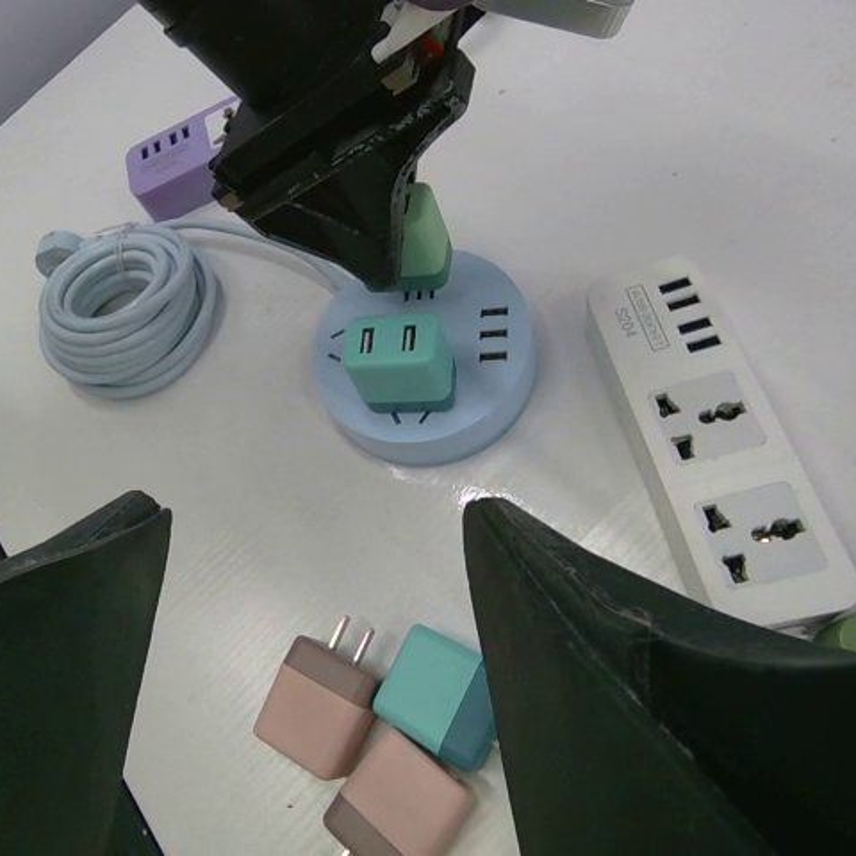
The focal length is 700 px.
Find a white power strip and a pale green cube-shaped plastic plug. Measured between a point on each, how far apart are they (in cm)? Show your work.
White power strip: at (755, 544), depth ≈ 25.0 cm
Pale green cube-shaped plastic plug: at (398, 361), depth ≈ 28.0 cm
Difference in the image plane ≈ 14.3 cm
Depth difference = 28.0 - 25.0 = 3.0 cm
Straight-line distance = sqrt(difference in the image plane^2 + depth difference^2) = sqrt(14.3^2 + 3.0^2) = 14.6 cm
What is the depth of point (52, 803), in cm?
9.1
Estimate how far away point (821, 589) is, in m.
0.237
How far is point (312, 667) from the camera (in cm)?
29.1
